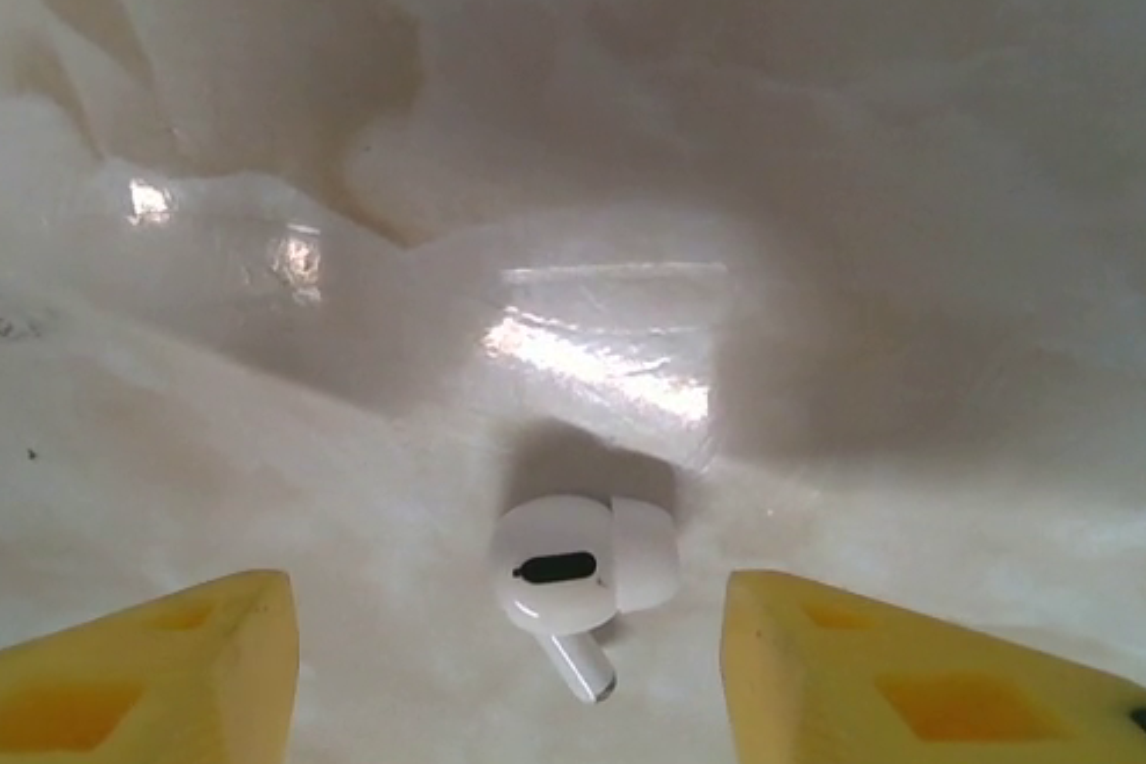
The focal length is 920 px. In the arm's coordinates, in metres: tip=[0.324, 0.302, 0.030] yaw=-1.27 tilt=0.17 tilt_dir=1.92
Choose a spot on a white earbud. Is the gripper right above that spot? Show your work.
White earbud: pixel (578, 560)
Where the gripper would land: (526, 538)
Error right in the image ≈ 0.006 m
Error up in the image ≈ 0.000 m
Image right, in the arm's axes = (cos(yaw), sin(yaw)) = (cos(-1.27), sin(-1.27)) = (0.296, -0.955)
Image up, in the arm's axes = (-sin(yaw), cos(yaw)) = (0.955, 0.296)
Move = error right · image right + error up · image up = 0.006 · (0.296, -0.955) + 0.000 · (0.955, 0.296) = (0.002, -0.006) m
Goal = tip + move = (0.324, 0.302) + (0.002, -0.006) = (0.326, 0.296) m
Length of the move = √(0.002² + (-0.006)²) = 0.006 m
Lined up (within 0.02 m)? 0.006 < 0.02, so yes
